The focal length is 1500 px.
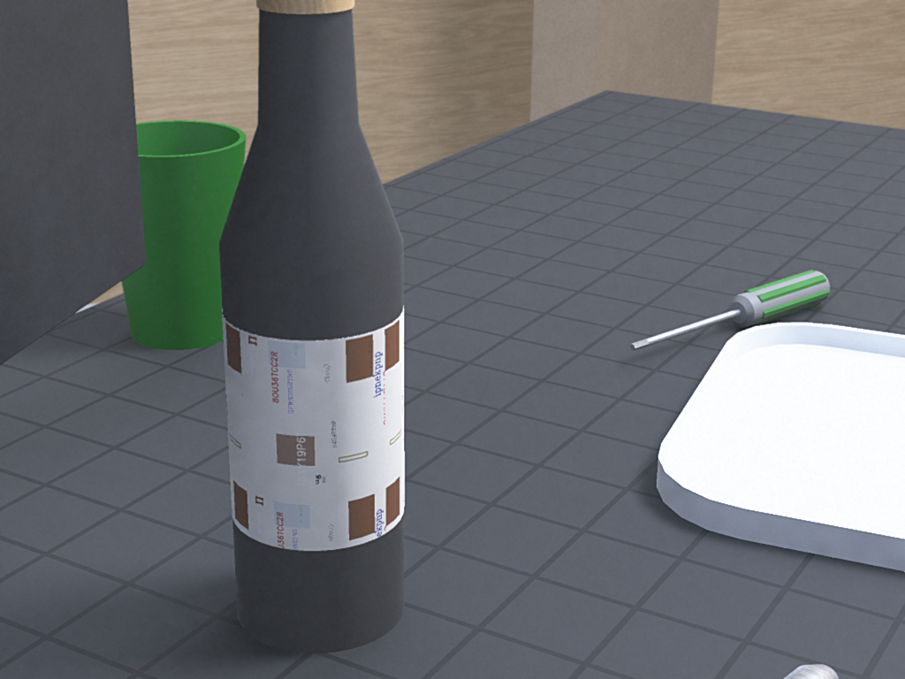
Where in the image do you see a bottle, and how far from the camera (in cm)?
(314, 350), 47.2 cm

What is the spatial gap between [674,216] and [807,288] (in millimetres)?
187

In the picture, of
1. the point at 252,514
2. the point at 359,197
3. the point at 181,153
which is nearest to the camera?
the point at 359,197

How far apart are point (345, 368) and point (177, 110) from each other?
2611mm

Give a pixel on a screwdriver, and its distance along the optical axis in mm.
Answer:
(761, 304), 798 mm

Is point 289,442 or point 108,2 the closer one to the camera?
point 289,442

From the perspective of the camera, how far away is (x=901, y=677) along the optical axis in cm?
50.4

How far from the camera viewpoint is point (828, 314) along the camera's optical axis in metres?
0.825

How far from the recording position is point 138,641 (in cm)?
52.0

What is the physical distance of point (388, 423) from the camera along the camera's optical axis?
1.631 ft

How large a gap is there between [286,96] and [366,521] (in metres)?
0.143

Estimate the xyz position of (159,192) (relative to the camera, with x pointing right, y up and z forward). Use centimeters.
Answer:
(-14.2, 7.1, 72.7)

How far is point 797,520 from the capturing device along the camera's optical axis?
1.898 ft

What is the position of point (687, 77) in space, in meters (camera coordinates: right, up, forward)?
(0.466, 0.520, 2.981)

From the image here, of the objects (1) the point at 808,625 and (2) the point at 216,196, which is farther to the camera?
(2) the point at 216,196

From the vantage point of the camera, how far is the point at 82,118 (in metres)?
0.525

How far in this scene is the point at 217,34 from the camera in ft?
9.783

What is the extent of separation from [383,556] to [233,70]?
261.7 cm

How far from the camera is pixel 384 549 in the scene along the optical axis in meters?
0.512
